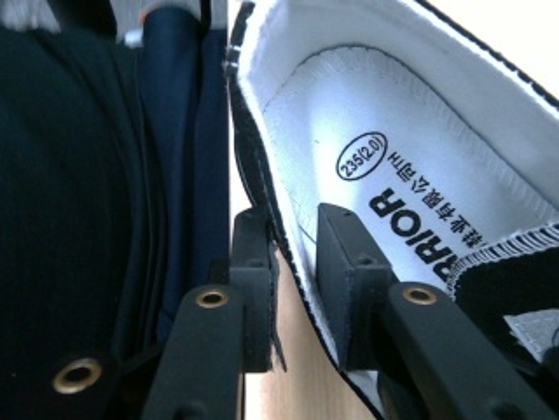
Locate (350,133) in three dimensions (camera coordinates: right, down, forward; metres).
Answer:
(0.030, -0.032, 0.163)

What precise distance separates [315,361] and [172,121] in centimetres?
15.9

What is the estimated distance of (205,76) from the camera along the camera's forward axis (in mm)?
242

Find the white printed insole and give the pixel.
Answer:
[416, 191]

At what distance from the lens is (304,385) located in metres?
0.16

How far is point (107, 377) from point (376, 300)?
5.1 cm

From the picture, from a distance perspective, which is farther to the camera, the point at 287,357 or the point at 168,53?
the point at 168,53

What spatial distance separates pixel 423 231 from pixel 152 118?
0.569 ft

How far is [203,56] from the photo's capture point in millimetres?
246

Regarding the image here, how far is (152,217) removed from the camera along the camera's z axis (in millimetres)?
219

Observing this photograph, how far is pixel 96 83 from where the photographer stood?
0.790 feet

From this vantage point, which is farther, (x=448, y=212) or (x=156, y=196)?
(x=156, y=196)

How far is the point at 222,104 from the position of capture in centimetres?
23.3

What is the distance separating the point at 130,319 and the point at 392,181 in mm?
153

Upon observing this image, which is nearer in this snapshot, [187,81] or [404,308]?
[404,308]

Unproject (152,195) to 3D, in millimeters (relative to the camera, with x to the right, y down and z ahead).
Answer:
(-75, -9, 222)

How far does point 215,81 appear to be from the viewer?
0.784 feet

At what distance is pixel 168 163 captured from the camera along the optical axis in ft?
0.75
